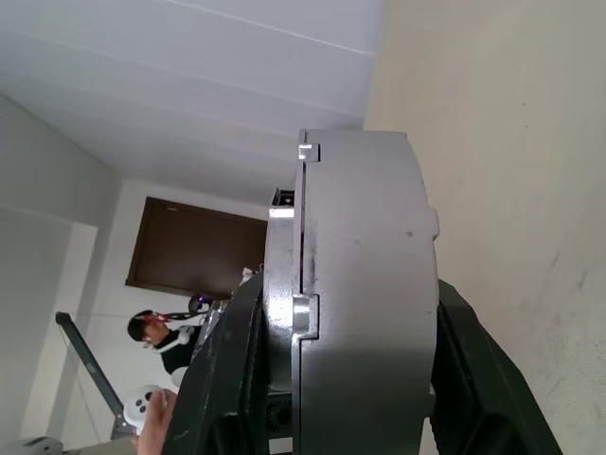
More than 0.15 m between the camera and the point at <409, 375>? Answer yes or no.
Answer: no
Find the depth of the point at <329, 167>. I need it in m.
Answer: 0.080
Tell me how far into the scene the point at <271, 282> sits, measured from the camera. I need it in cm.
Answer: 7.5
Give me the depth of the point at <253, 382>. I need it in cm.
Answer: 6.2
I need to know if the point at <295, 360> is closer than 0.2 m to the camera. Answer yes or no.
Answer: yes
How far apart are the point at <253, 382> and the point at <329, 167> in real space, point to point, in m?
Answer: 0.045
